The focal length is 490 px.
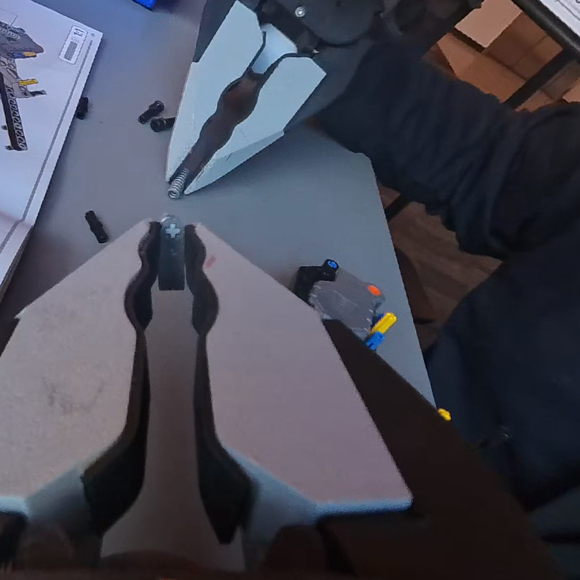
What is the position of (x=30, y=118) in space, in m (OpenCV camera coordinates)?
(-0.133, -0.088, 0.223)

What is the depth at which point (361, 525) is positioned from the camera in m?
0.07

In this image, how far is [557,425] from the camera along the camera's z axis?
0.991 ft

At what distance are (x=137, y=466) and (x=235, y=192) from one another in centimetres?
24.3

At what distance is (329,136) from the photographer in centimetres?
43.6

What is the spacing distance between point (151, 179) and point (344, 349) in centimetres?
19.8

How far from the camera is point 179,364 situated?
0.657ft

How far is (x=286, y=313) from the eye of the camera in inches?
3.91

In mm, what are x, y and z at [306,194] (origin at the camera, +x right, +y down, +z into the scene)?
(6, -67, 349)

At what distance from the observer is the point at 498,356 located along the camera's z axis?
34.0 cm

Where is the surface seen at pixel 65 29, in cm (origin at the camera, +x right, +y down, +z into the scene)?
(-14.8, -17.1, 28.8)

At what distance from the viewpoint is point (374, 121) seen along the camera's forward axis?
0.43m

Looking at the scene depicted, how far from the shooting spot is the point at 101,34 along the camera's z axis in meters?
0.31

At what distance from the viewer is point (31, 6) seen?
0.28m
